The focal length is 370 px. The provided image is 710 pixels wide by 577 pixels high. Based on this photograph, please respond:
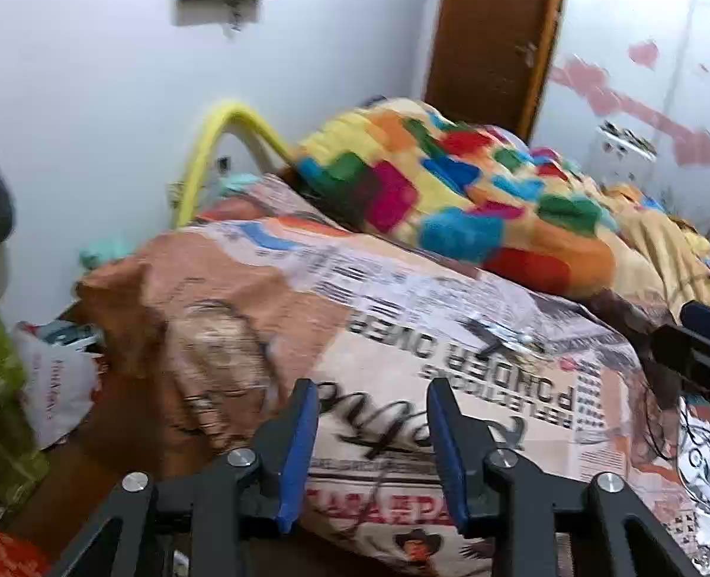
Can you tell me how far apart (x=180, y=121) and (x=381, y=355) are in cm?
113.8

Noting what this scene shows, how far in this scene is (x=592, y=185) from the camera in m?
1.019

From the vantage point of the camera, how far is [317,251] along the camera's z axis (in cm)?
59.6

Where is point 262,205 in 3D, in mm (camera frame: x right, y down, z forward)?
(-203, -181, 762)

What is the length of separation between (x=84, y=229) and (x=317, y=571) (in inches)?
45.39

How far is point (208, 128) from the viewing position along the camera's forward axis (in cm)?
117.8

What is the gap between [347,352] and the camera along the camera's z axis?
450 millimetres

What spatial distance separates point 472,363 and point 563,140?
6.616ft

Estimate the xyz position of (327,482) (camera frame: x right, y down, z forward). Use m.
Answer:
(-0.033, 0.219, 0.372)

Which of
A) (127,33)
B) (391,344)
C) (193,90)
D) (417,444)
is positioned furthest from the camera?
(193,90)

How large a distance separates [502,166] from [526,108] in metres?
1.377

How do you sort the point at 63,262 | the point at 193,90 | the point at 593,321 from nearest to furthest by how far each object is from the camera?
the point at 593,321
the point at 63,262
the point at 193,90

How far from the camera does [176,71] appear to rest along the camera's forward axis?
0.964 m

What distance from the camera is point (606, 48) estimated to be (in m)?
1.364

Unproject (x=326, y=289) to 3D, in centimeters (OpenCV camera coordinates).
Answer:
(-4.2, 0.1, 53.9)

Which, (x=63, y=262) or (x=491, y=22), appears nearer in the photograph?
(x=63, y=262)

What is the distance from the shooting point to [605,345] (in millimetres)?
484

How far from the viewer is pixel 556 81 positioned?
1645 millimetres

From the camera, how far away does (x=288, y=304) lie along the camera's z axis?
19.92 inches

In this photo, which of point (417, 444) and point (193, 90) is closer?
point (417, 444)

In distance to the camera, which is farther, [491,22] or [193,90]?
[491,22]

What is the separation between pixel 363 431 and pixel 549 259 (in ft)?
1.552

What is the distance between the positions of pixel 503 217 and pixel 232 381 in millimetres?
553
